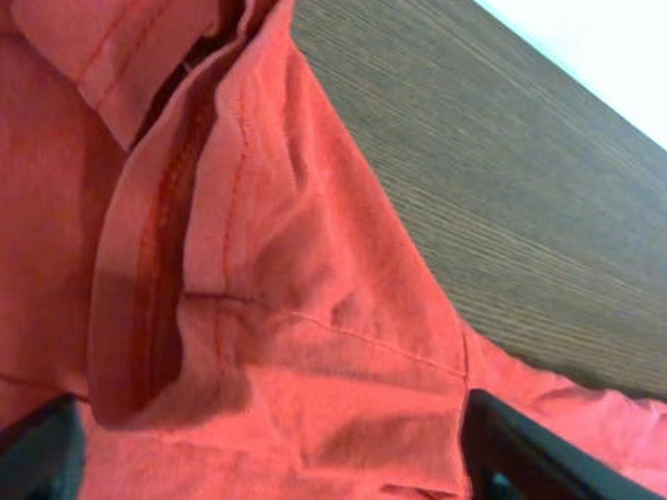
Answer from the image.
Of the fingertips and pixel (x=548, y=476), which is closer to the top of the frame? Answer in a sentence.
The fingertips are closer to the top edge than pixel (x=548, y=476).
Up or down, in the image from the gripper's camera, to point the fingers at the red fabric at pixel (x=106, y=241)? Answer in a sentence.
The gripper should go up.
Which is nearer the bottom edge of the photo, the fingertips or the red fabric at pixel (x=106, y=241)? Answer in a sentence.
The fingertips are nearer the bottom of the photo than the red fabric at pixel (x=106, y=241).
